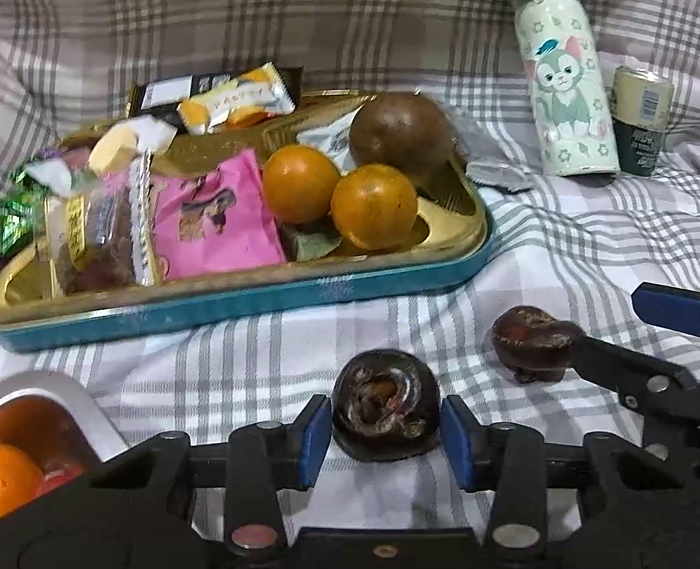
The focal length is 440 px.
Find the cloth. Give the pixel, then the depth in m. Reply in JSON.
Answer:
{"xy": [590, 247], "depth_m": 0.246}

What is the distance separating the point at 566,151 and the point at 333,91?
19.2 cm

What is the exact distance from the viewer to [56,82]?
286 mm

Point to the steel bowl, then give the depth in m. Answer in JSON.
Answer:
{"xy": [50, 396], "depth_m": 0.145}

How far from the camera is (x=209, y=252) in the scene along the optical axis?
0.671 ft

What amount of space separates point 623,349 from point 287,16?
340 millimetres

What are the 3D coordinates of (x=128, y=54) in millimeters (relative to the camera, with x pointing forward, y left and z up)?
(300, 187, 191)

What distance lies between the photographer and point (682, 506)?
5.2 cm

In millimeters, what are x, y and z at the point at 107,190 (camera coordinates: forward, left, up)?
(191, 119, 47)

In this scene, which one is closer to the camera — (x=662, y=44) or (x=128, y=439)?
(x=128, y=439)

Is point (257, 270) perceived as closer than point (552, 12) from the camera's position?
Yes

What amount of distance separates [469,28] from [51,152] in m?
0.360

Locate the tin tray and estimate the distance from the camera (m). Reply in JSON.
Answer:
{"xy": [240, 307], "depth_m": 0.203}

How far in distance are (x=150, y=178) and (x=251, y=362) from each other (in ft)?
0.377

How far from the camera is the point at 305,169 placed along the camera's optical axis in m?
0.196

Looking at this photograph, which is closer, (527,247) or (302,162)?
(302,162)

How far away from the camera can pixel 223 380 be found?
0.189 meters

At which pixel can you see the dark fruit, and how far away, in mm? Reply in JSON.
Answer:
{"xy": [385, 413], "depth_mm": 144}

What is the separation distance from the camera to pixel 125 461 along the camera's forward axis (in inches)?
3.11

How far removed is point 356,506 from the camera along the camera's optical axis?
0.490 ft

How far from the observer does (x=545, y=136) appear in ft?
1.014
